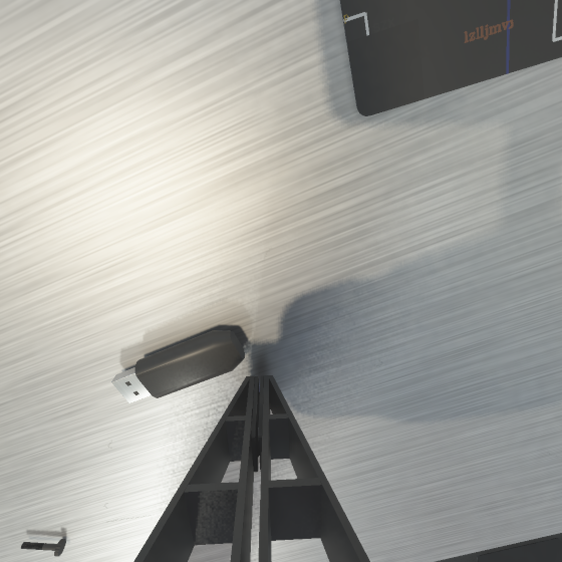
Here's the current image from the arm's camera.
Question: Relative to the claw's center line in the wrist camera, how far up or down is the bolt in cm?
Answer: 10.6 cm down

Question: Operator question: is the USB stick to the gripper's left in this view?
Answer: yes

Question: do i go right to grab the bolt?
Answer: no

